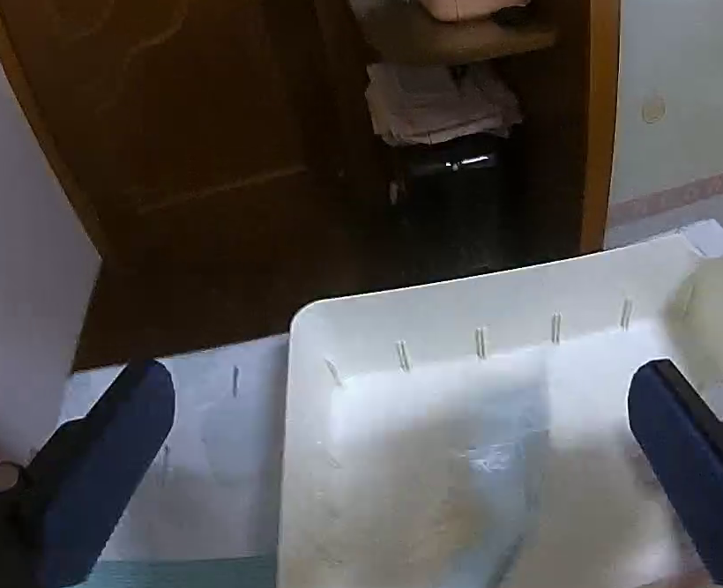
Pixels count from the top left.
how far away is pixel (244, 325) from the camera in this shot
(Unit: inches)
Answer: 55.2 inches
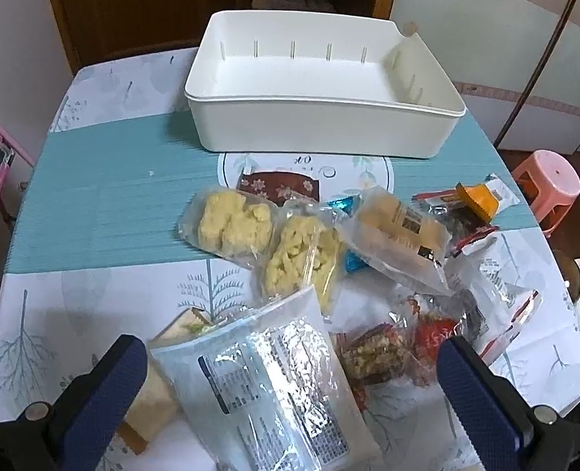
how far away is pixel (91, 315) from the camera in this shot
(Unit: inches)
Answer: 11.1 inches
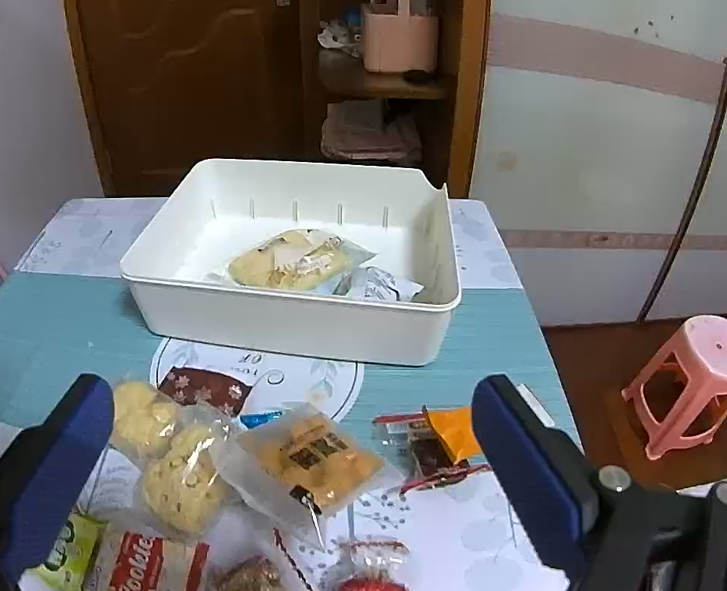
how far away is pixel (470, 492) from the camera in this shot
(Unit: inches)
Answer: 13.8 inches
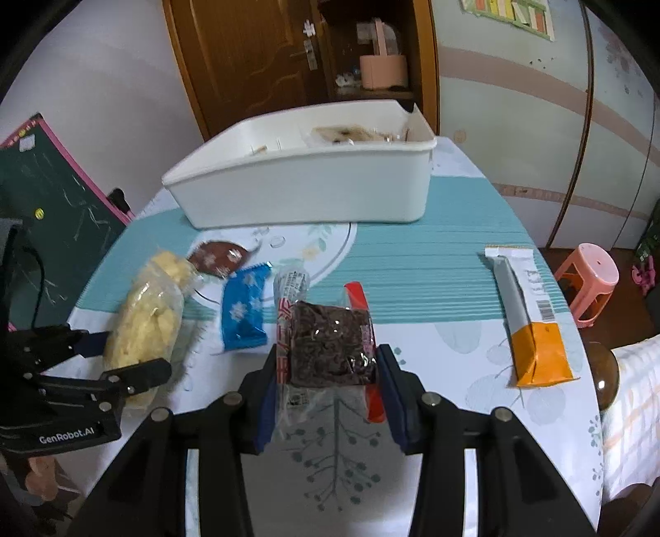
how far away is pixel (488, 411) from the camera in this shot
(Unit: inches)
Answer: 4.7 inches
